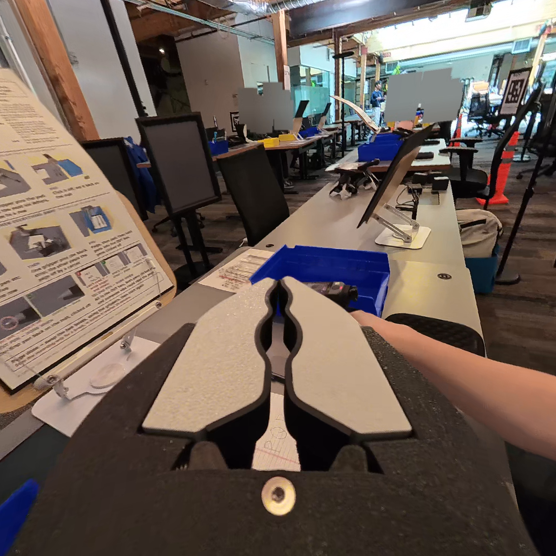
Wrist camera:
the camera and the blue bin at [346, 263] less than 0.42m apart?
no
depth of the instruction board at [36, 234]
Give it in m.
0.415m
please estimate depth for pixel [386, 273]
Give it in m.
0.711m
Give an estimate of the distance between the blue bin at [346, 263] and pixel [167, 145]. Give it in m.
0.731m
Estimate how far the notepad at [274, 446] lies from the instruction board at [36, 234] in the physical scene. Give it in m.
0.461m
